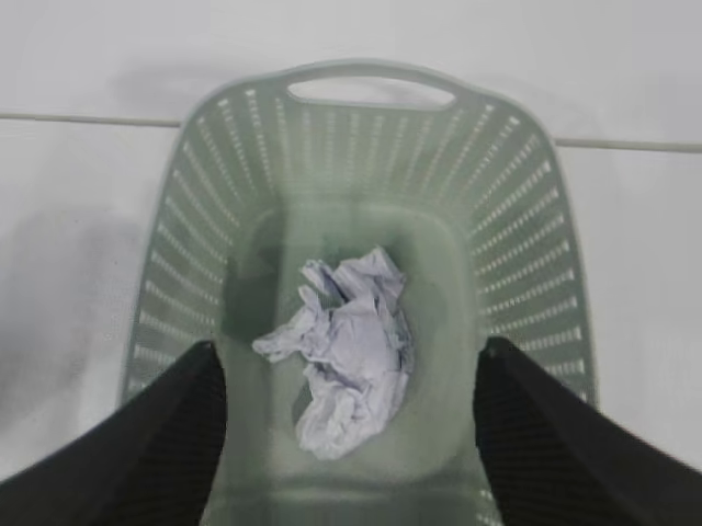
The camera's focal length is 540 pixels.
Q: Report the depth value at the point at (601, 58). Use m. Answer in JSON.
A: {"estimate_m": 0.330}
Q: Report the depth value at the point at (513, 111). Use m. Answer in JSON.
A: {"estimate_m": 0.212}
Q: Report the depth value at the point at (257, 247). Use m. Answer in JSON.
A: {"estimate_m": 0.278}
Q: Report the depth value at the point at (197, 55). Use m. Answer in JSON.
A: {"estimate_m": 0.314}
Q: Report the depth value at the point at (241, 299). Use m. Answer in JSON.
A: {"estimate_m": 0.269}
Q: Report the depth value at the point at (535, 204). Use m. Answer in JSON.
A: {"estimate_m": 0.221}
